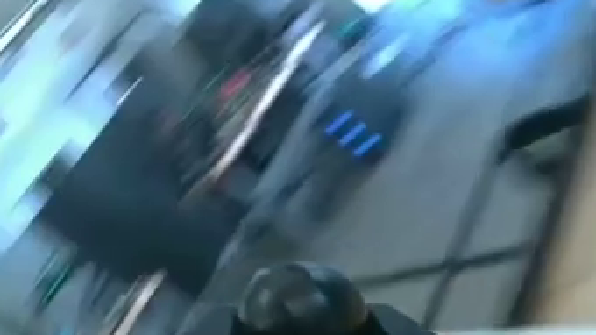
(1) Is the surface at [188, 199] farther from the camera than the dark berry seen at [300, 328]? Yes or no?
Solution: Yes.
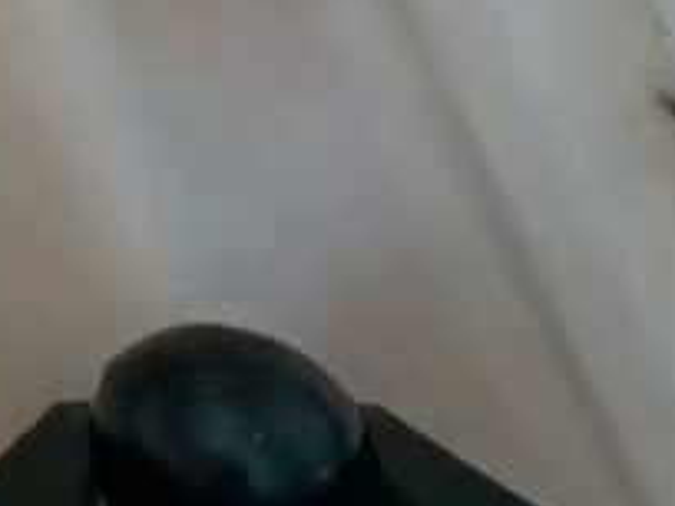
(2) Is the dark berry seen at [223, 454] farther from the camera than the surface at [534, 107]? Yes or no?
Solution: No.
